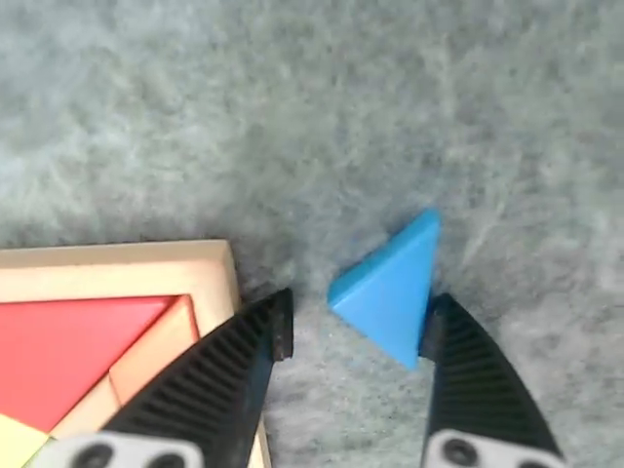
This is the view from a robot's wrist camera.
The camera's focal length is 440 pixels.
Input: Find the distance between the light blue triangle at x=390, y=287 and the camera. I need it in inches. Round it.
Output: roughly 4 inches
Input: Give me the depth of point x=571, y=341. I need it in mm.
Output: roughly 127 millimeters
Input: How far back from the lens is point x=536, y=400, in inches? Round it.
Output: roughly 6 inches
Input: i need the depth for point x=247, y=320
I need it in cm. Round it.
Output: roughly 11 centimeters
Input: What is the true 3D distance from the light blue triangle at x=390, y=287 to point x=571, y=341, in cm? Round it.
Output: roughly 6 centimeters
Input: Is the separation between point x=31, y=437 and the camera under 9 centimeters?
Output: nope
